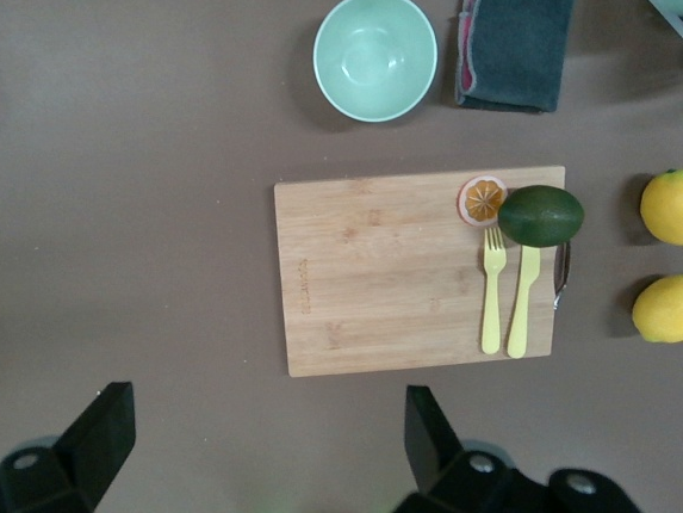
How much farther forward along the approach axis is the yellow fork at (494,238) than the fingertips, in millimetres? 362 millimetres
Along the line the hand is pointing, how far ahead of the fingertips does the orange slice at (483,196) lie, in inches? 14.0 inches
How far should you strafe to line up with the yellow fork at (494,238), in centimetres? right: 23.1 centimetres
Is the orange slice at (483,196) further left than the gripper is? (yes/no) no
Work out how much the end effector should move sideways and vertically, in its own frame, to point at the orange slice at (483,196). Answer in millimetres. right: 214 millimetres and up: 55 millimetres
